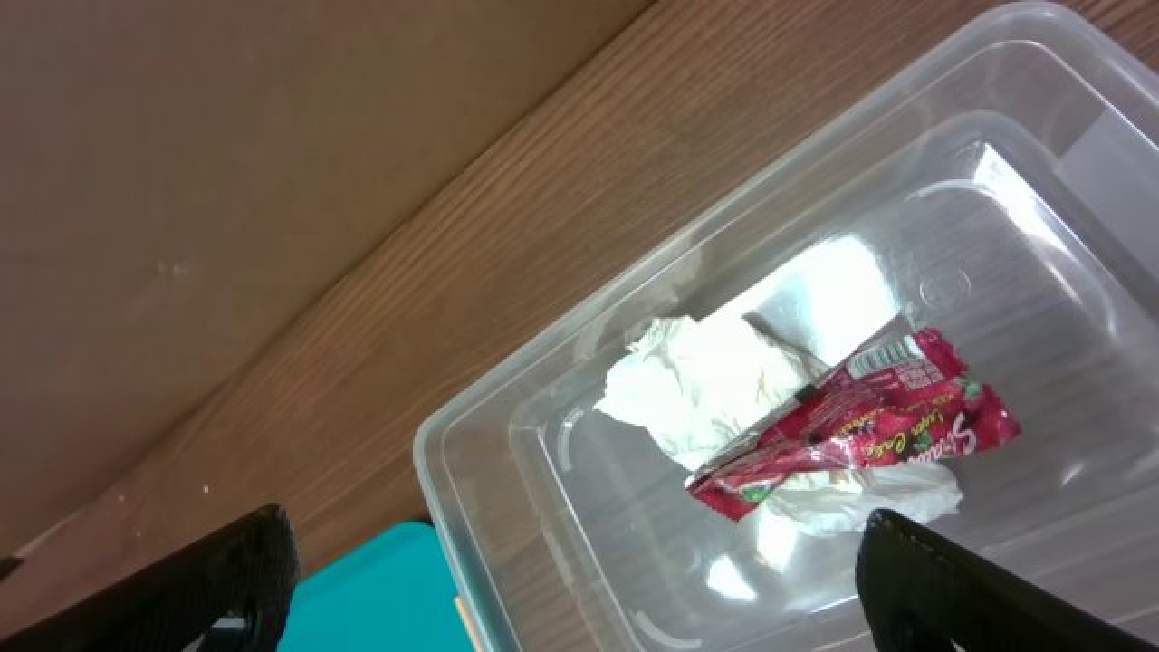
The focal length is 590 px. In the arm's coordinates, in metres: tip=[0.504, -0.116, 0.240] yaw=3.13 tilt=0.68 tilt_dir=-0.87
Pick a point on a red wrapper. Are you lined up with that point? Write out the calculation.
Red wrapper: pixel (895, 410)
Where the gripper would land if lowered straight down: (774, 431)
Error right in the image ≈ 0.047 m
Error up in the image ≈ 0.011 m
Image right, in the arm's axes = (cos(yaw), sin(yaw)) = (cos(3.13), sin(3.13)) = (-1.000, 0.012)
Image up, in the arm's axes = (-sin(yaw), cos(yaw)) = (-0.012, -1.000)
Move = error right · image right + error up · image up = 0.047 · (-1.000, 0.012) + 0.011 · (-0.012, -1.000) = (-0.047, -0.010) m
New position = tip + move = (0.504, -0.116) + (-0.047, -0.010) = (0.457, -0.126) m
Length of the move = √((-0.047)² + (-0.010)²) = 0.048 m
Lined up (within 0.02 m)? 0.048 ≥ 0.02, so no
